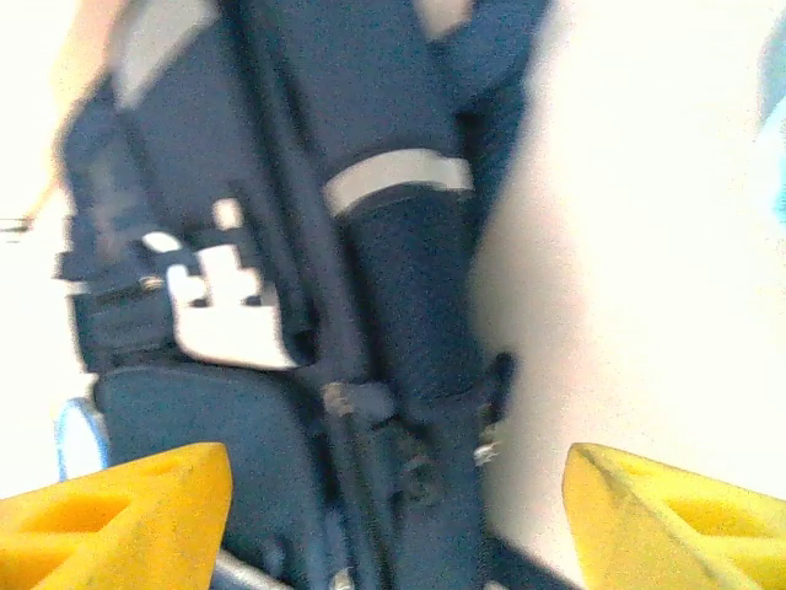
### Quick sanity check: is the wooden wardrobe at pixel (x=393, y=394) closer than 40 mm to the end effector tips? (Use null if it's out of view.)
null

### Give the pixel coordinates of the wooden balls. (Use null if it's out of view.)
null

